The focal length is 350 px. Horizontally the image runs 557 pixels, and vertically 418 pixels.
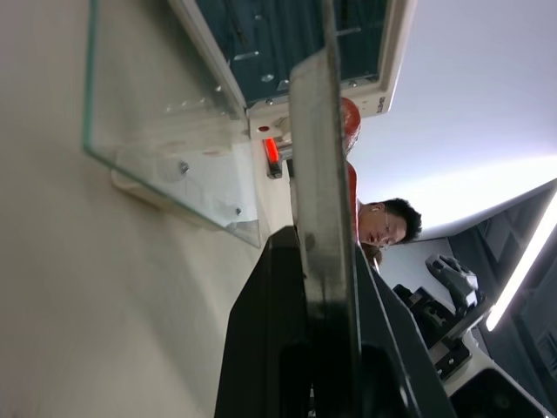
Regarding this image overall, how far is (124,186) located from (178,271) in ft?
0.226

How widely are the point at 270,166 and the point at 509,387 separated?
40.2cm

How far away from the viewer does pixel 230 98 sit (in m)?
0.362

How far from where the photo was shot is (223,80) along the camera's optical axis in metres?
0.337

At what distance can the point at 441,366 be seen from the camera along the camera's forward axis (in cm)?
19.8

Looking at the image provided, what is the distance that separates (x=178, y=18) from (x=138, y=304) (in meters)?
0.218

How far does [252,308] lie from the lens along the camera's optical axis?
6.8 cm

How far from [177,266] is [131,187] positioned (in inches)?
2.44

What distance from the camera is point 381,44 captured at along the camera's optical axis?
0.344 meters

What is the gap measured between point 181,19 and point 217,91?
0.077 meters

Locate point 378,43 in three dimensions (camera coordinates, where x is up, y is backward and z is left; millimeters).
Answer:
(170, -345, -102)

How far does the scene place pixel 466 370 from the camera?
0.193 meters

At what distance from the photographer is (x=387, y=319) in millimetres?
65

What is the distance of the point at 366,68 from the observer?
0.356m

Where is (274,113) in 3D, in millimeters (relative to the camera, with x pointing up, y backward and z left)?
(113, -401, 4)

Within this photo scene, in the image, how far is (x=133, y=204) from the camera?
0.604 feet

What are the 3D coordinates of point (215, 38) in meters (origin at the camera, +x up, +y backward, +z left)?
(0.161, -0.319, 0.058)
